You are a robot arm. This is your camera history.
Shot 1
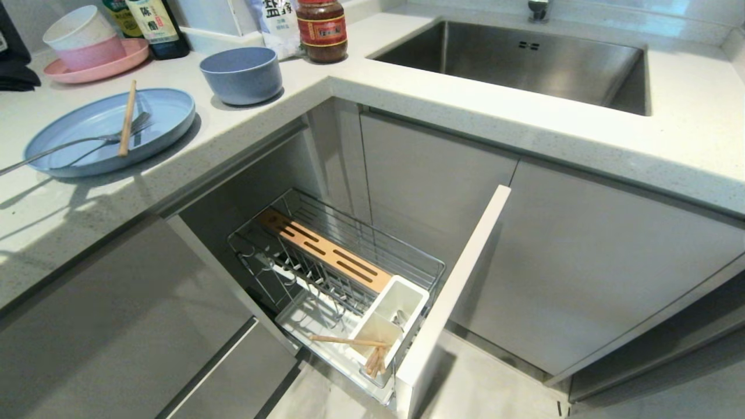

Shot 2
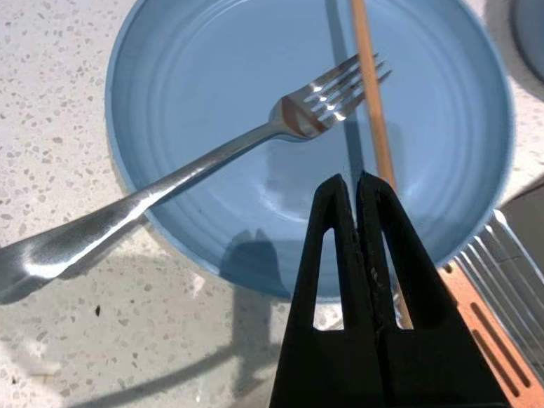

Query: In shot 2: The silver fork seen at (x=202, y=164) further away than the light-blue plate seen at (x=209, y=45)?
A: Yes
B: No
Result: B
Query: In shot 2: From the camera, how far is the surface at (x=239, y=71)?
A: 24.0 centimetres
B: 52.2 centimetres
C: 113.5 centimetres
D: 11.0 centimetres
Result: A
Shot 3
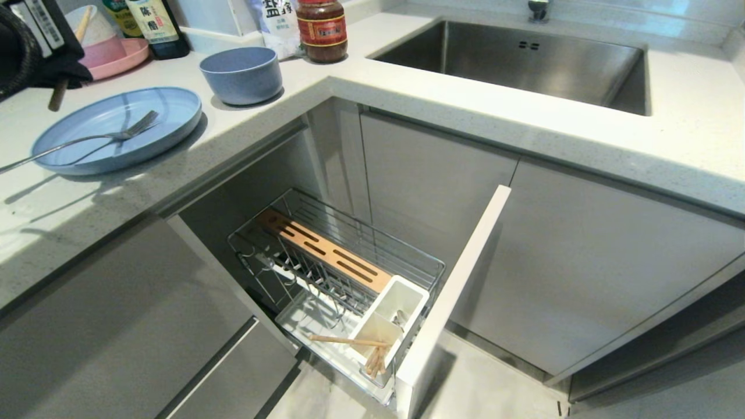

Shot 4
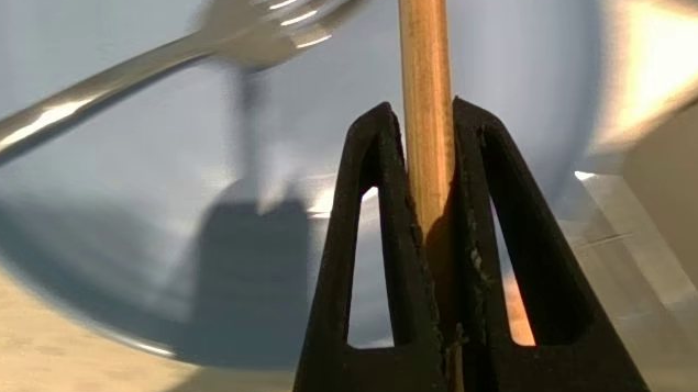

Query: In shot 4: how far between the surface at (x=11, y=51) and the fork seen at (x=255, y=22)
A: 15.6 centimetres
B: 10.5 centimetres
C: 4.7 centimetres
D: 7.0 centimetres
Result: D
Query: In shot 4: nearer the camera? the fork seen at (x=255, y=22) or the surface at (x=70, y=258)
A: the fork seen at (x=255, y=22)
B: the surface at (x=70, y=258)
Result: B
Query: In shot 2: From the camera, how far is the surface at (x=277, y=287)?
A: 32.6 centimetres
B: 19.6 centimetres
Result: B
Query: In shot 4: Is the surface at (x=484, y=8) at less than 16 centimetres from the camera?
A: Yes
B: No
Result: B
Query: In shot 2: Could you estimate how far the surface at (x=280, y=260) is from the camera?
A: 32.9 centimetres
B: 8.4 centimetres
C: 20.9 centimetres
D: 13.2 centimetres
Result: C
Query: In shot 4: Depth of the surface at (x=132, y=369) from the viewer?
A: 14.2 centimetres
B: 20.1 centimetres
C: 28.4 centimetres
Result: B
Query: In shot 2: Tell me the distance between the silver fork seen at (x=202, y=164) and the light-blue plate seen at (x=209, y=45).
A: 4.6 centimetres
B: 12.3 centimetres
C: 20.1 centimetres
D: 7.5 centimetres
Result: D
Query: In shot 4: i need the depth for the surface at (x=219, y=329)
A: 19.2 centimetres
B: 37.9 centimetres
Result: A
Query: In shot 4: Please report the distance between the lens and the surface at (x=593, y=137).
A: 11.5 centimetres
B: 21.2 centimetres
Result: B
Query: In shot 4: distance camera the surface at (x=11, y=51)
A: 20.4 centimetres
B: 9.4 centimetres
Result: A
